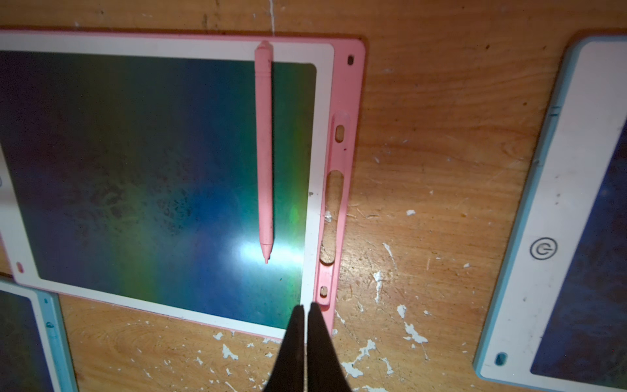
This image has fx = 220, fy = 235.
Tell me whether the jaws would still fall short of the pink stylus at pixel (264, 49) once pushed 0.2 m along their axis. -> no
Should the TCP slide left or right to align with the pink stylus at pixel (264, 49)? -> left
